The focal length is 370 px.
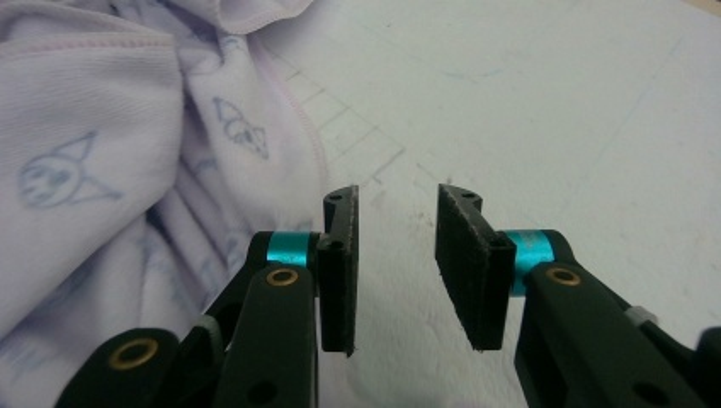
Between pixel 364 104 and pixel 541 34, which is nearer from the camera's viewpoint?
pixel 364 104

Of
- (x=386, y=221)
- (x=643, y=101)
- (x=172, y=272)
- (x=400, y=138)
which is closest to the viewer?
(x=172, y=272)

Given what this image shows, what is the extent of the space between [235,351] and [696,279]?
0.196m

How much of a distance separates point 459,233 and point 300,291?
0.042 m

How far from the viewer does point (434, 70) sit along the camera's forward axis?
0.717 ft

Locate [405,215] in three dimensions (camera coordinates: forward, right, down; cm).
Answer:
(16.7, 2.1, 0.5)

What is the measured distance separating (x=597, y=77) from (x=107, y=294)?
269 millimetres

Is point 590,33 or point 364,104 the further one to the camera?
point 590,33

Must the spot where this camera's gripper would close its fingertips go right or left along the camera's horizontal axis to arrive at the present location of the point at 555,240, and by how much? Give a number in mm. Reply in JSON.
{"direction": "right", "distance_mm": 33}

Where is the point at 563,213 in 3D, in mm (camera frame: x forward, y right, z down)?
(173, 96, 5)

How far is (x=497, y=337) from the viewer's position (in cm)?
7.9

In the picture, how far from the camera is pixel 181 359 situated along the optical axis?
5.6 centimetres

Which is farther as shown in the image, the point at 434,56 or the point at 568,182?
the point at 434,56

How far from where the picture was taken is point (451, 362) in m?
0.136

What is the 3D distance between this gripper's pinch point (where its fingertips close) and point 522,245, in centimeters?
4.3

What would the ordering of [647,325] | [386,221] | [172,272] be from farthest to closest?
[386,221]
[172,272]
[647,325]

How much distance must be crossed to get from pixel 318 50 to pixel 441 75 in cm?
7.5

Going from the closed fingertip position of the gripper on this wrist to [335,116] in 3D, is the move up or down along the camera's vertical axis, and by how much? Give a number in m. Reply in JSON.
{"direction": "up", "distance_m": 0.052}

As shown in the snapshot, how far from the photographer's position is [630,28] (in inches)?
10.06

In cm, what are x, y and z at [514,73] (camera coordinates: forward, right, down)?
(22.2, 9.3, -7.8)

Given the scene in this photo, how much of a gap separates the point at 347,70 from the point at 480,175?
0.097 meters

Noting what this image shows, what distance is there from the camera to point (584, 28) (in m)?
0.252

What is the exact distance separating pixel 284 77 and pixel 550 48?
0.170m

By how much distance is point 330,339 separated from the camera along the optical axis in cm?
8.1

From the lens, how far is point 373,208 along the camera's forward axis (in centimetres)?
16.8

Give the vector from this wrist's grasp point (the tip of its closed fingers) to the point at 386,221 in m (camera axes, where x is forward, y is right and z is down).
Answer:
(0.052, 0.003, 0.002)

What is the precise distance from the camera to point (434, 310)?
0.145m
